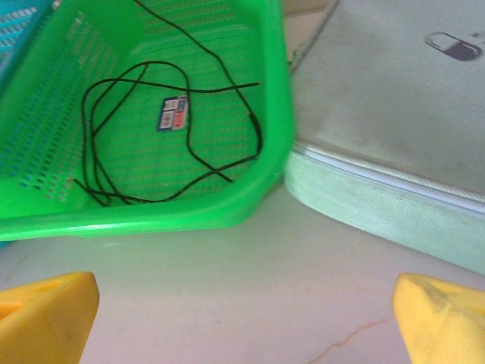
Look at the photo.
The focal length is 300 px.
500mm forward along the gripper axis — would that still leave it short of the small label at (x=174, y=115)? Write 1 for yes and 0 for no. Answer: 0
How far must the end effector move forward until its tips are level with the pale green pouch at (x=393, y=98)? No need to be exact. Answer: 13cm
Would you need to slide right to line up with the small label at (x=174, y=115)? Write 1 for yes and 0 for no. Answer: 0
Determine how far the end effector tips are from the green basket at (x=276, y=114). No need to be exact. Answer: 12cm
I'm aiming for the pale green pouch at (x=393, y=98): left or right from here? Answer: right
